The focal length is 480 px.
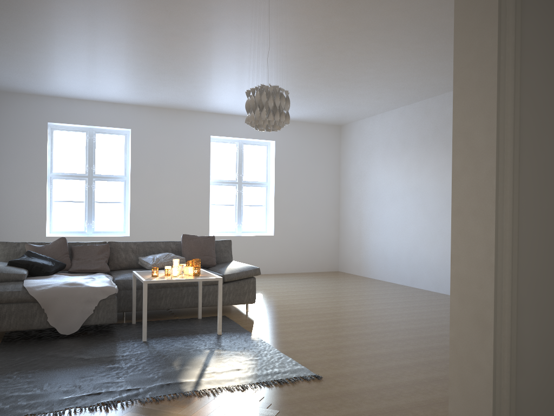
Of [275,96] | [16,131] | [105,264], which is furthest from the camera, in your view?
[16,131]

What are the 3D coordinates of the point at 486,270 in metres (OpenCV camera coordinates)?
(0.51, 0.13, 1.17)

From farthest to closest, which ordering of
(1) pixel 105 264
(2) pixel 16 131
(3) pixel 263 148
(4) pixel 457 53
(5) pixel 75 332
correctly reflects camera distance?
(3) pixel 263 148, (2) pixel 16 131, (1) pixel 105 264, (5) pixel 75 332, (4) pixel 457 53

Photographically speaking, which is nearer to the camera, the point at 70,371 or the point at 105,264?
the point at 70,371

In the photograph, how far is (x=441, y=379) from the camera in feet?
10.3

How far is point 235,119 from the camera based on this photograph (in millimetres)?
8373

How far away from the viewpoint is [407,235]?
291 inches

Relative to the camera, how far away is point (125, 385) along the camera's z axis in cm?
293

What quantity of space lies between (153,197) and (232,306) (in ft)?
9.95

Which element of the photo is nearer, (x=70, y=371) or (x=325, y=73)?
(x=70, y=371)

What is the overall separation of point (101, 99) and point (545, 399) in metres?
7.32

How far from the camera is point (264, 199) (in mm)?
8875

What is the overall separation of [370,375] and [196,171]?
18.3ft

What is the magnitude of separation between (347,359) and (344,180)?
19.2 feet

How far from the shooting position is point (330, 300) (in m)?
6.03

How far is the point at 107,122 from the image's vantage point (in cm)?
753

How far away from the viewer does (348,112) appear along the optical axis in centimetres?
800

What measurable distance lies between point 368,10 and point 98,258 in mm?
3635

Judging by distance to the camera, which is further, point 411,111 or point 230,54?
point 411,111

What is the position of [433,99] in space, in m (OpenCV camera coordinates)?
(2.25, -1.66, 6.90)

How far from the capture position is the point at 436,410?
2626 mm

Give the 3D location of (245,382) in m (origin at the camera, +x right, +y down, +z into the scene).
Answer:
(-0.20, 1.05, 3.01)

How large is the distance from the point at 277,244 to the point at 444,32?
5030mm
